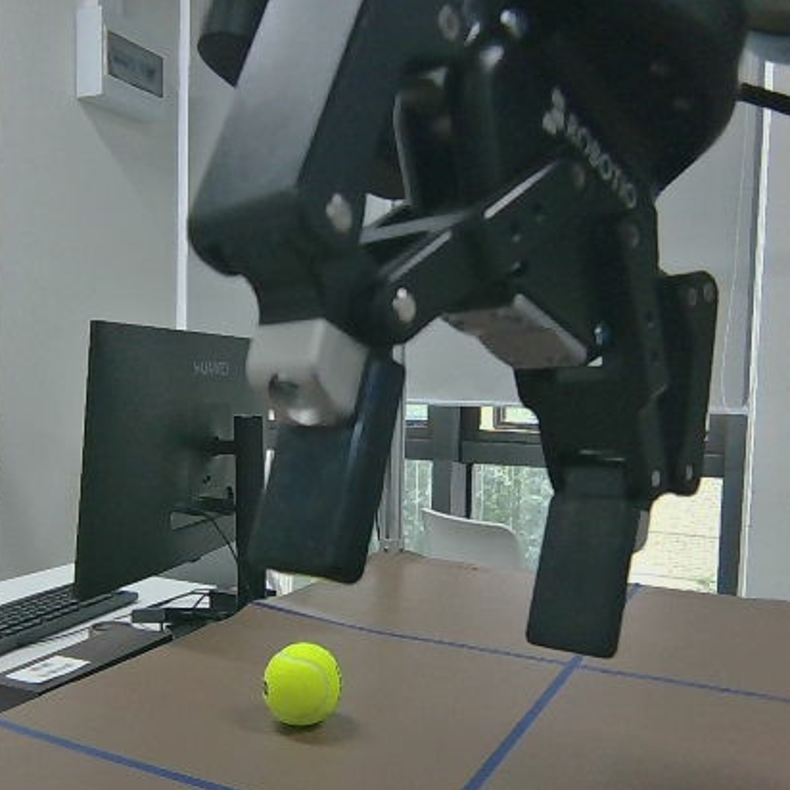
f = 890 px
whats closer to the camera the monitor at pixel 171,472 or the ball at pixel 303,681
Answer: the ball
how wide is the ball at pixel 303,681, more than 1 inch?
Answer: yes
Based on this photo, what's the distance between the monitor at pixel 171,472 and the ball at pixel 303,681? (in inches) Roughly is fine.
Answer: 19 inches
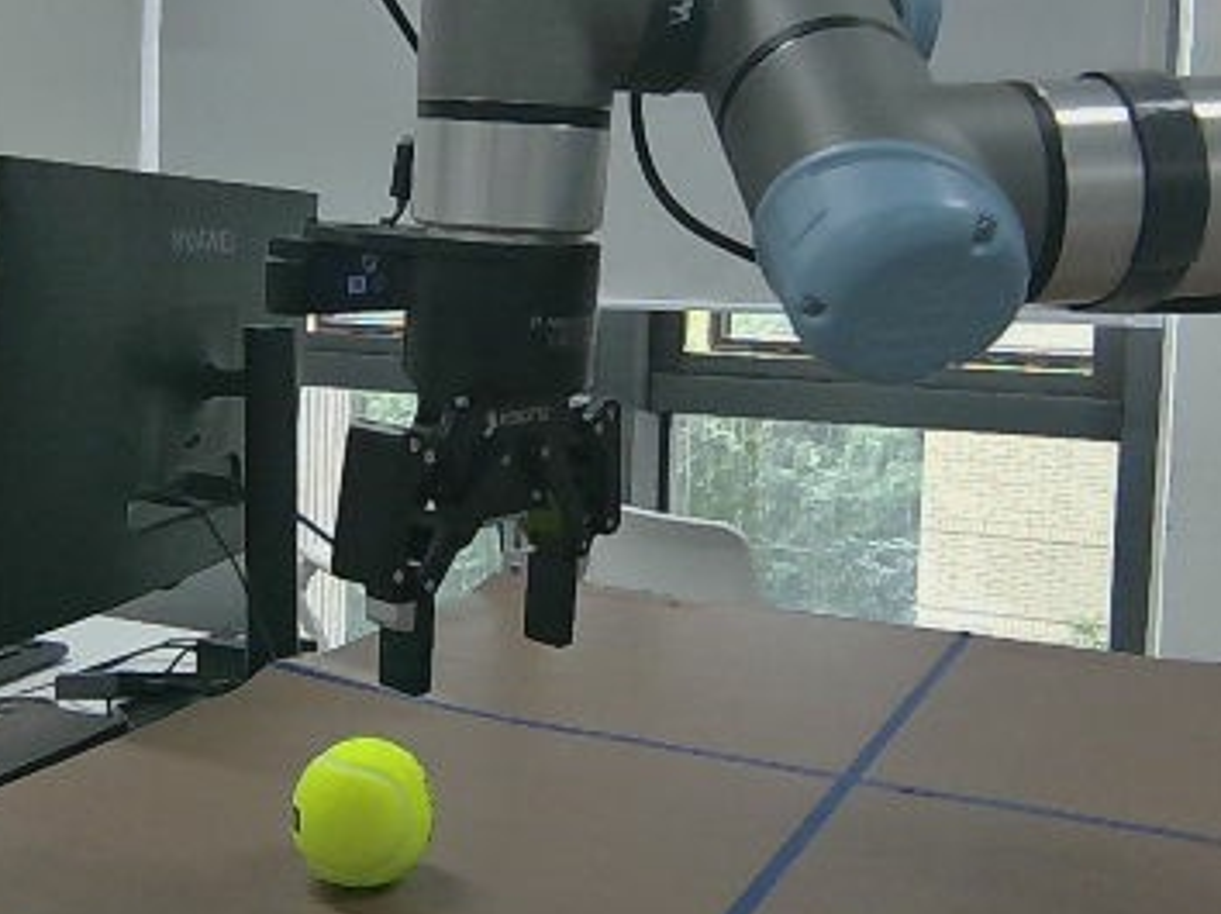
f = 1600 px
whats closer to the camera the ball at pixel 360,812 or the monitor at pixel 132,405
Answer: the ball
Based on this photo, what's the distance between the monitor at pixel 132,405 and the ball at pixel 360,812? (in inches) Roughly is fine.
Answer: 19 inches
